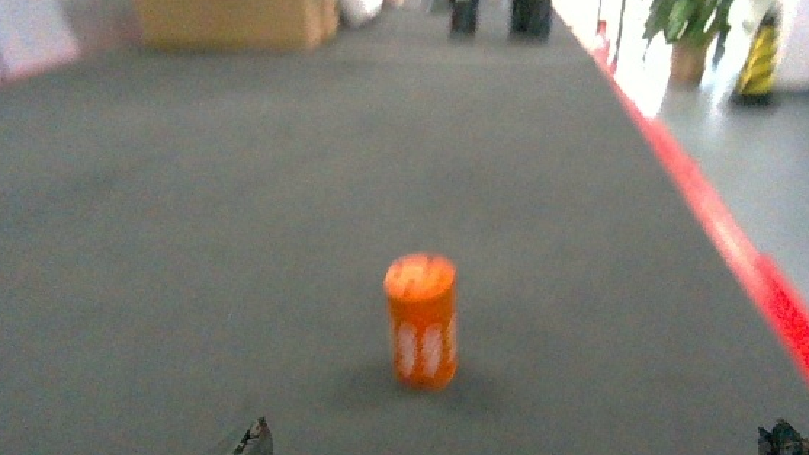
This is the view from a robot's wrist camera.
Input: Left or right of the claw is the orange cap at pixel (420,320)? Reply in plain English.
Output: Easy: left.
Input: The orange cap at pixel (420,320) is how far from the camera? [inches] Reply in plain English.
Output: Looks like 14.3 inches.
